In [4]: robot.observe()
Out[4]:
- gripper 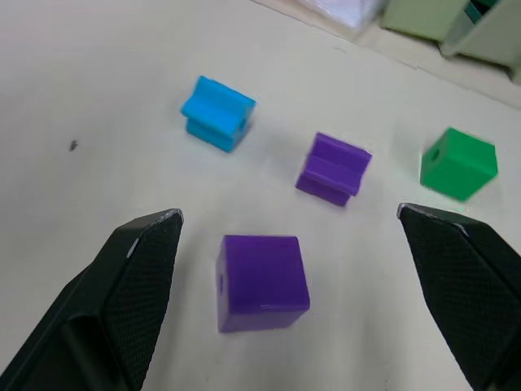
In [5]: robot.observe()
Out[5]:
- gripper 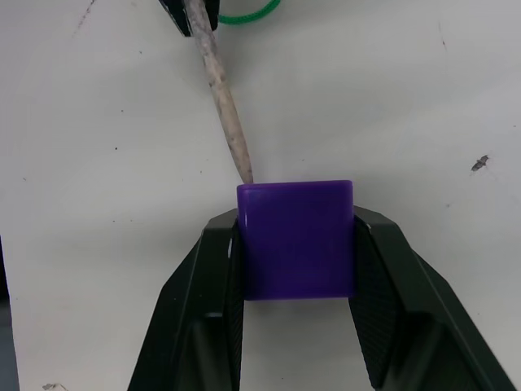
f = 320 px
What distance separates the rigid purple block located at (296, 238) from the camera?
around 0.079 m
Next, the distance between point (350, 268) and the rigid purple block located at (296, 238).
around 0.015 m
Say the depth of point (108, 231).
around 0.106 m
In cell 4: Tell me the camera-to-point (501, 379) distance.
around 0.062 m
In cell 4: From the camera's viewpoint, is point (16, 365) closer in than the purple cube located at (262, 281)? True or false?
true
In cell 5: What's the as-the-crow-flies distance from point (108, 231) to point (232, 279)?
around 0.061 m
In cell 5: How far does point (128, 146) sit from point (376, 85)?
around 0.090 m
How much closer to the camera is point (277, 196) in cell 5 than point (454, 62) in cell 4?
0.241 m
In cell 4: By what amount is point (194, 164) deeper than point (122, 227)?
around 0.092 m
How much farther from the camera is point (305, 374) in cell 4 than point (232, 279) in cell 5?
0.052 m
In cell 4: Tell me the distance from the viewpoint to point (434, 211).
around 0.092 m
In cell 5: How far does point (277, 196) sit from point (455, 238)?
around 0.066 m
